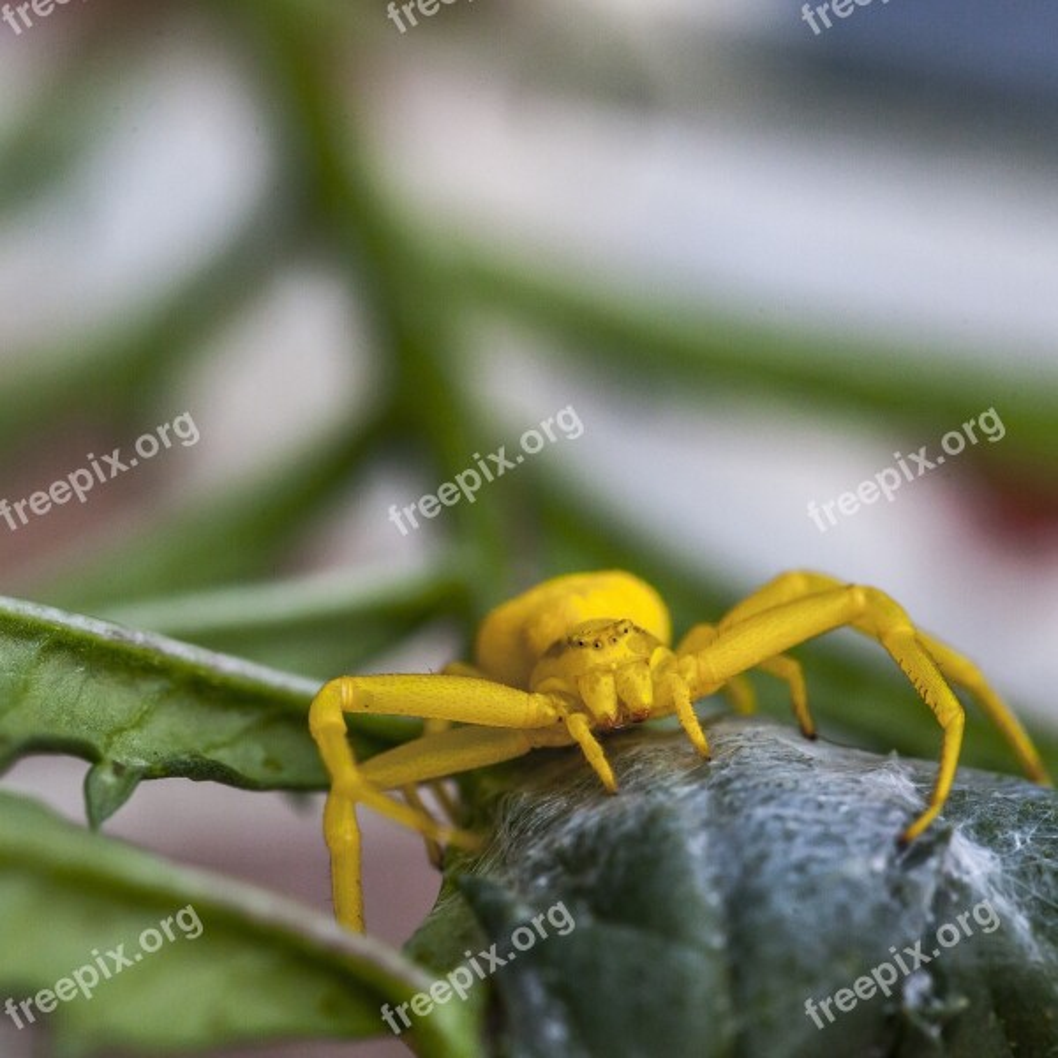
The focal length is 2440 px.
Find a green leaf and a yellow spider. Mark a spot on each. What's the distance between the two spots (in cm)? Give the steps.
Green leaf: at (304, 616), depth ≈ 8.2 cm
Yellow spider: at (607, 688), depth ≈ 6.6 cm
Gap across the image ≈ 1.0 cm
Depth gap = 8.2 − 6.6 = 1.6 cm
Straight-line distance = √(gap across the image² + depth gap²) = √(1.0² + 1.6²) = 1.9 cm
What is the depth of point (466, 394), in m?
0.102
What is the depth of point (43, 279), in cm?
11.6
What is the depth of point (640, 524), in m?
0.097
